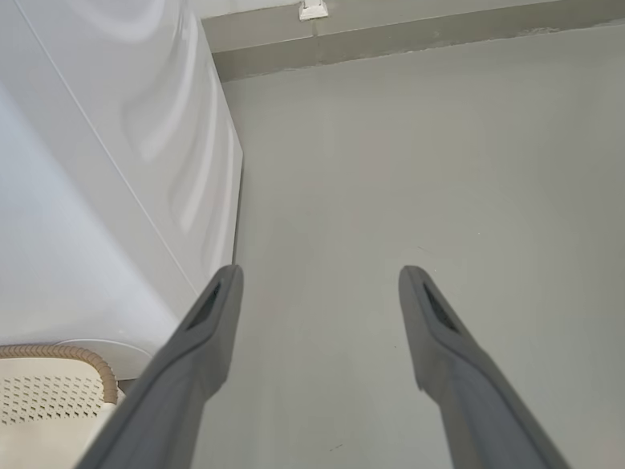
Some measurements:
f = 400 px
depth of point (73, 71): 26.8 cm
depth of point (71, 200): 26.1 cm
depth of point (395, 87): 93.2 cm
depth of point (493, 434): 6.3 cm
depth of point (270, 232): 66.6 cm
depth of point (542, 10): 97.2 cm
